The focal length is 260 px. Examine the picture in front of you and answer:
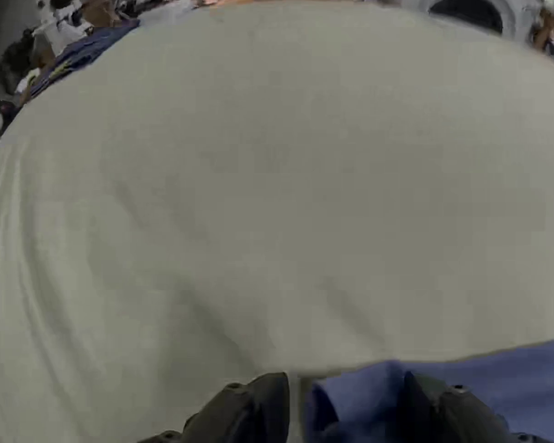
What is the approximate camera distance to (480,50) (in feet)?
0.75

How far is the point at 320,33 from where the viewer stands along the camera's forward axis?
25.2 centimetres

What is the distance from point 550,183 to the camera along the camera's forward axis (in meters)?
0.12

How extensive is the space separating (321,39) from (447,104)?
15.4 centimetres

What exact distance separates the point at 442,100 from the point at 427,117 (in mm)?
31

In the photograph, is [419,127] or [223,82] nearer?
[419,127]

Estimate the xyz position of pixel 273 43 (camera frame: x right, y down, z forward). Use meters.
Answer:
(-0.015, -0.193, 0.246)

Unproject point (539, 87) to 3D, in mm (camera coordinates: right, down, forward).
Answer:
(307, -195, 184)

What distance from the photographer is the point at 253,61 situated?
0.754 feet

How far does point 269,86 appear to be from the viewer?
207 mm

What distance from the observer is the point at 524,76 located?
19.6cm

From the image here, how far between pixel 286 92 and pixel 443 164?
5.25 inches

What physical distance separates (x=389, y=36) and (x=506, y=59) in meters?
0.18

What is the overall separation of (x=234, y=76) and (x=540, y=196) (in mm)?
278

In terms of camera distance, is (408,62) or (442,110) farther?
(408,62)

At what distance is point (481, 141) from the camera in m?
0.15

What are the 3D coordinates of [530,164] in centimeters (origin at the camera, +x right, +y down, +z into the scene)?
(19.3, -5.7, 13.5)

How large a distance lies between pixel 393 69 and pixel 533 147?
0.469 ft

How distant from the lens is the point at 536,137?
143 mm

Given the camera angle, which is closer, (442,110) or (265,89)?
(442,110)

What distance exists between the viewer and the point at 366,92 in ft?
0.61
